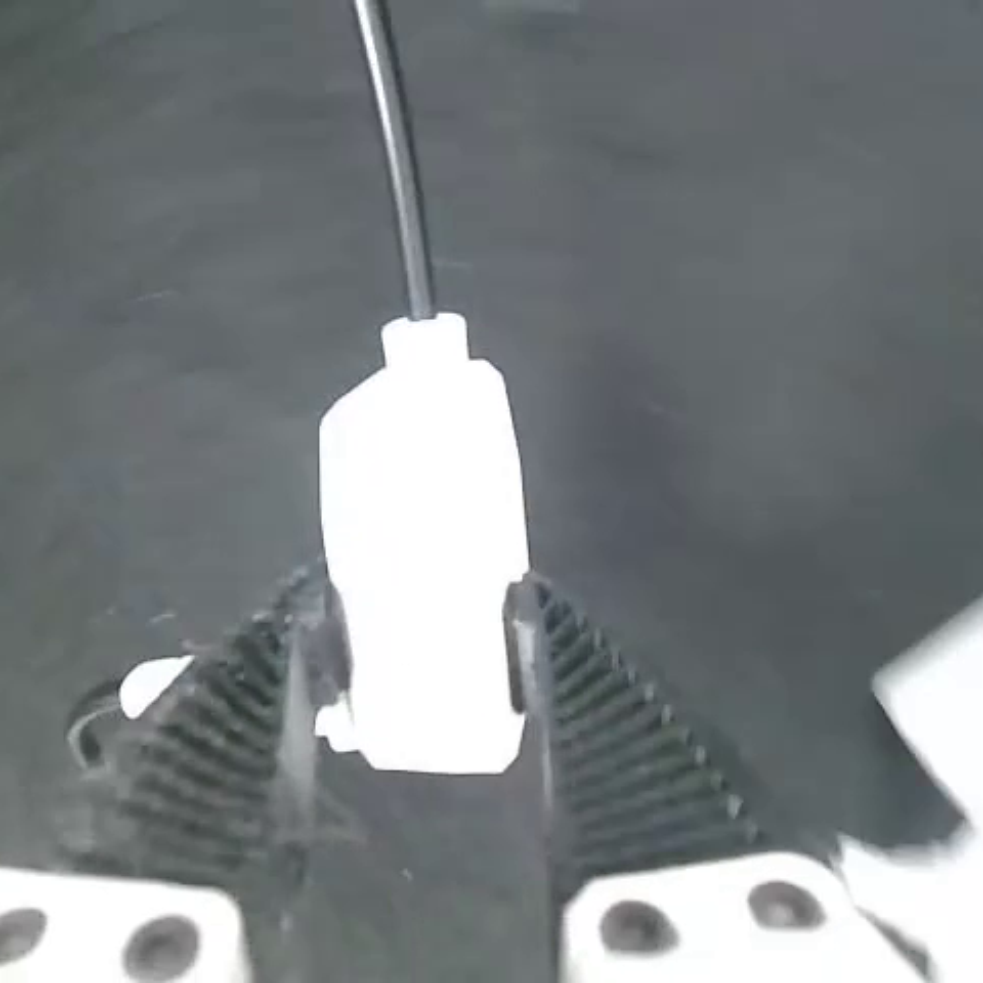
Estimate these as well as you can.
**I'm curious how long the white two-prong plug is.**
2.5 inches

**Is the white two-prong plug small enough across to fit a 2 inches opening? Write 1 for yes and 0 for no.**
1

